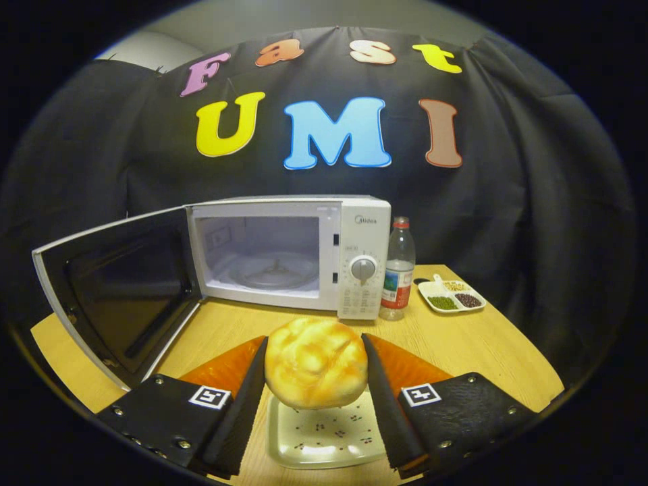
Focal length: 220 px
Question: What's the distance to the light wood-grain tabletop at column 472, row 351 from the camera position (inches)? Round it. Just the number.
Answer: 11

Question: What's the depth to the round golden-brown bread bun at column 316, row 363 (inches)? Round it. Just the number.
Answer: 4

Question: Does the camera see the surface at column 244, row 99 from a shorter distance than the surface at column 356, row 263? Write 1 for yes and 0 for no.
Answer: 0

